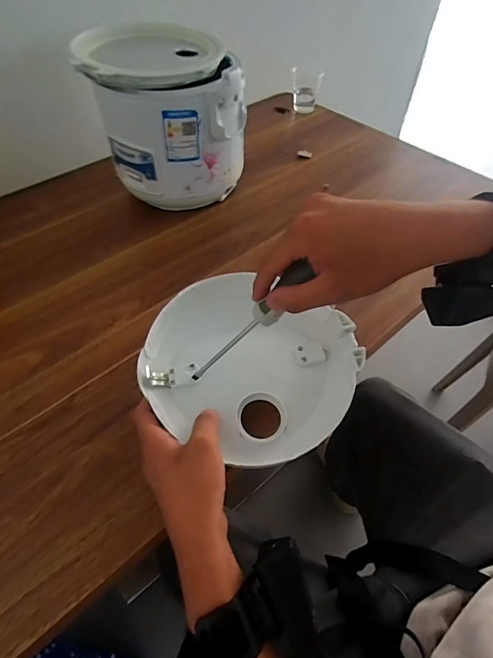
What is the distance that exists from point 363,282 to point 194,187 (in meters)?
0.394

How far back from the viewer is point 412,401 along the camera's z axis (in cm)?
61.3

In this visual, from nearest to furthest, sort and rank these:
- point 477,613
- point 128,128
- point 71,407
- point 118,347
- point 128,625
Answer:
point 477,613 → point 71,407 → point 118,347 → point 128,128 → point 128,625

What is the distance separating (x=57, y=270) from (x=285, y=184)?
40.2 centimetres

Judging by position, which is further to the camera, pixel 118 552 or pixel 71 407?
pixel 71 407

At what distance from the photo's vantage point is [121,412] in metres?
0.388

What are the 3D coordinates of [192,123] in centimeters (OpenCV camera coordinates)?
(-7.1, -27.1, 48.9)

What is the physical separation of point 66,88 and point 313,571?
2.665 feet

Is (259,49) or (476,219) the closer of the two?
(476,219)

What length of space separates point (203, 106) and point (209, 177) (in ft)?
0.324

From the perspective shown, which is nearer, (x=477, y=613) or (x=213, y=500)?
(x=213, y=500)

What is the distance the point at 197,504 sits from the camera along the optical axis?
271 mm

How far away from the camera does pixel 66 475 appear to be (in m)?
0.354

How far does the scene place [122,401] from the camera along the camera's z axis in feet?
1.295

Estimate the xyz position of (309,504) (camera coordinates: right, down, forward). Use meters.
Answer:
(0.169, 0.468, 0.990)

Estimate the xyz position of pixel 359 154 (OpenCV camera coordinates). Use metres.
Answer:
(0.217, -0.335, 0.713)

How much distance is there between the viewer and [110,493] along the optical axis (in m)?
0.344

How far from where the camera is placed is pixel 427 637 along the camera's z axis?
1.199 feet

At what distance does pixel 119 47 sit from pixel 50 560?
2.138 ft

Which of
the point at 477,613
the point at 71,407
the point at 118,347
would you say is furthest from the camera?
the point at 118,347

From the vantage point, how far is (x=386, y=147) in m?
0.731

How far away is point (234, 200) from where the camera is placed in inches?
24.69

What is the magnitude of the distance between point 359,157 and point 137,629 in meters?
1.148
